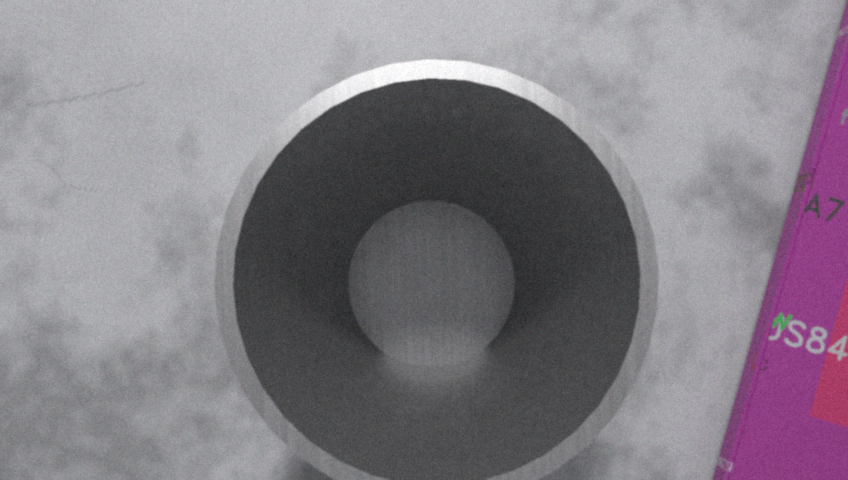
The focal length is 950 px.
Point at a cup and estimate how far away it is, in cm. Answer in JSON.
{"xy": [436, 277], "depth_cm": 25.6}
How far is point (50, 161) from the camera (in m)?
0.262
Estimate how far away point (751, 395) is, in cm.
24.7
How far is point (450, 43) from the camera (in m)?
0.263
